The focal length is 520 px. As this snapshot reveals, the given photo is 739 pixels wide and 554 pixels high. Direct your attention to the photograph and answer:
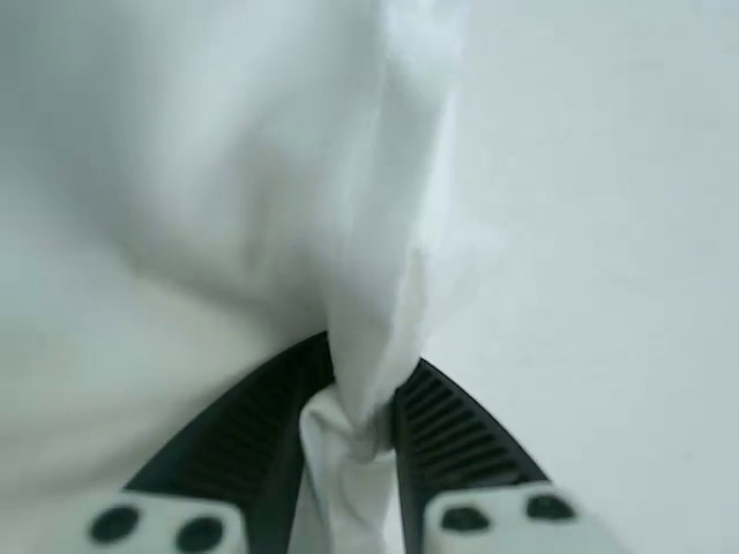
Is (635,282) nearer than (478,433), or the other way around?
(478,433)

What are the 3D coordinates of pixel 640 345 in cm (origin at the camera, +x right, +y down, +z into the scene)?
(8.0, 2.1, 16.0)

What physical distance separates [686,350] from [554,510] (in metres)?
0.106

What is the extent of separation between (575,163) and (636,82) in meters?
0.029

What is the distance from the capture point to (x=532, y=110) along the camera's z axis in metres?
0.140

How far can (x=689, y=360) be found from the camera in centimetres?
16.6

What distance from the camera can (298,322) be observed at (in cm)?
14.1

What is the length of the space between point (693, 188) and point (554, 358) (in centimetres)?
6.6

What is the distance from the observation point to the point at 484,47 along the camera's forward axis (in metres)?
0.134

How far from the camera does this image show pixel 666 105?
5.94 inches

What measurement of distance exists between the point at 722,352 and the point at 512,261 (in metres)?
0.083

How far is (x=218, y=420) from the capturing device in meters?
0.108

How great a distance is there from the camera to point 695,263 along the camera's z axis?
0.161 m

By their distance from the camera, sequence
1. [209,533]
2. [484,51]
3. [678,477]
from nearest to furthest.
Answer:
1. [209,533]
2. [484,51]
3. [678,477]

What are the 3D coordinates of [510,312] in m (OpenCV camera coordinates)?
(0.037, 0.010, 0.147)

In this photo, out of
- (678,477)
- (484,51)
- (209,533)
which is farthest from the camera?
(678,477)

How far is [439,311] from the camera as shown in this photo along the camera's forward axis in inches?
5.80

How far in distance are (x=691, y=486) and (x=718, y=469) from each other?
1.2 cm

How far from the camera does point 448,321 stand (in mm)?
145

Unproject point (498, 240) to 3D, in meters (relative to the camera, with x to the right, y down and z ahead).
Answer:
(0.032, -0.010, 0.143)

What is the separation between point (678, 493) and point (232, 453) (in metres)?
0.150

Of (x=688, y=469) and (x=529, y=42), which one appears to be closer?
(x=529, y=42)

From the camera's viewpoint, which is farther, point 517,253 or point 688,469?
point 688,469
